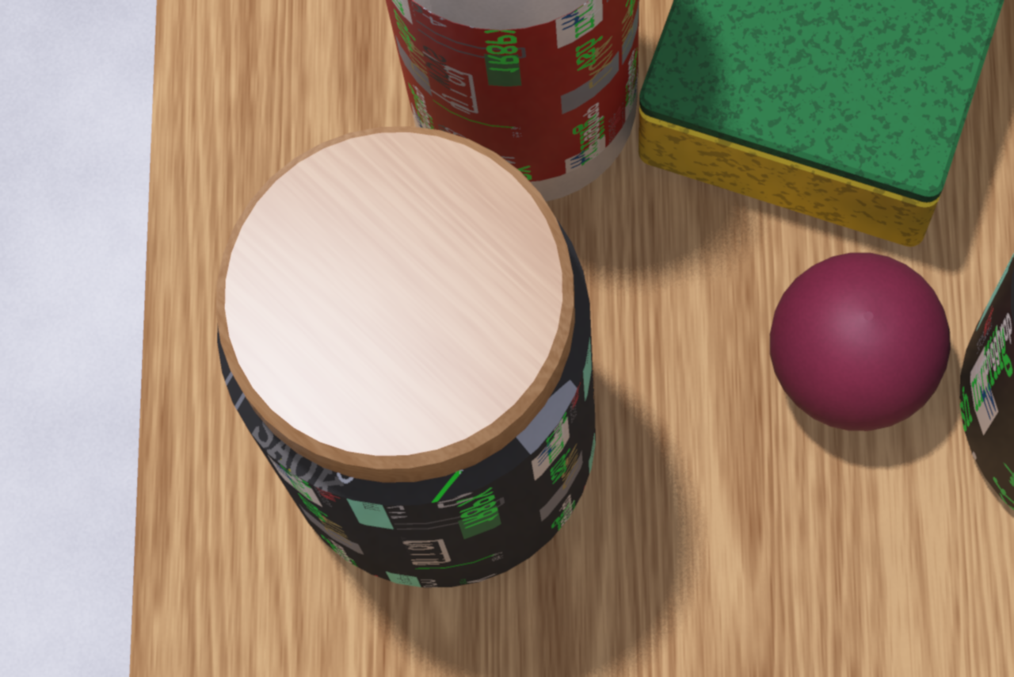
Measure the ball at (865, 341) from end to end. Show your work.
Actual size ≈ 3.9 cm
Opposite edges: (769, 341), (950, 341)
Apparent size = 950 − 769 = 181 px
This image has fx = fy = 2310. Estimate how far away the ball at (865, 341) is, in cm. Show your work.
Depth = focal length × actual size ÷ apparent size = 2310 × 3.9 ÷ 181 = 49.8 cm
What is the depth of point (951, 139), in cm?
50.7
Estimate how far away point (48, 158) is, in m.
0.560
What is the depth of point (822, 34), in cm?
51.6
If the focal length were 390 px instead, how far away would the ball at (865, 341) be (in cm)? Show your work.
Depth = focal length × actual size ÷ apparent size = 390 × 3.9 ÷ 181 = 8.4 cm
